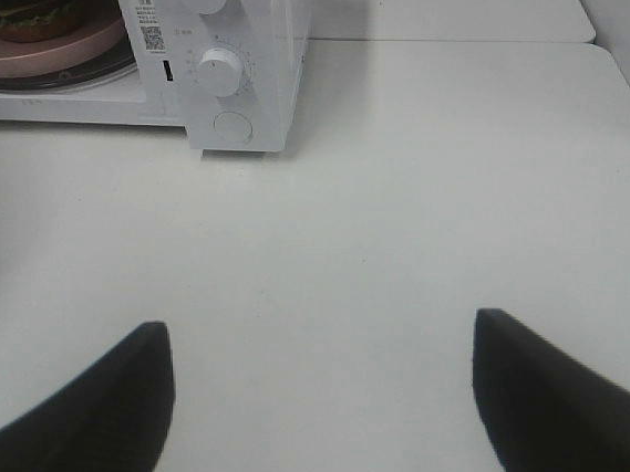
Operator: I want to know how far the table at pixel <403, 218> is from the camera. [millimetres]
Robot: I'd say 489 millimetres.
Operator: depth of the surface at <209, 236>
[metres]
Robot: About 0.482 metres.
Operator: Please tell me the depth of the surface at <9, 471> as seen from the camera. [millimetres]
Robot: 67 millimetres from the camera.
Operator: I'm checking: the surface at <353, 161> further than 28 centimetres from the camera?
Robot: yes
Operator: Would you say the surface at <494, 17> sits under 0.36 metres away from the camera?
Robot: no
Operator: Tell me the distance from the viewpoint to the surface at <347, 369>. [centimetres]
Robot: Somewhere near 39.6 centimetres.
